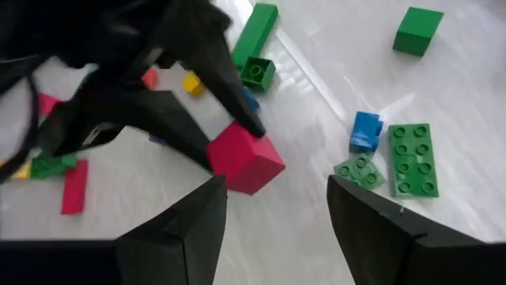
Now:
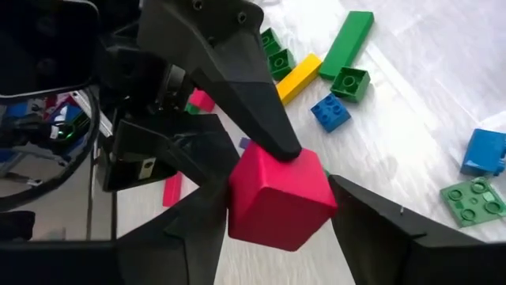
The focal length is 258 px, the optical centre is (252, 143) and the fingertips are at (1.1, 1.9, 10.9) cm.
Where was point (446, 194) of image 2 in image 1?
[338, 170]
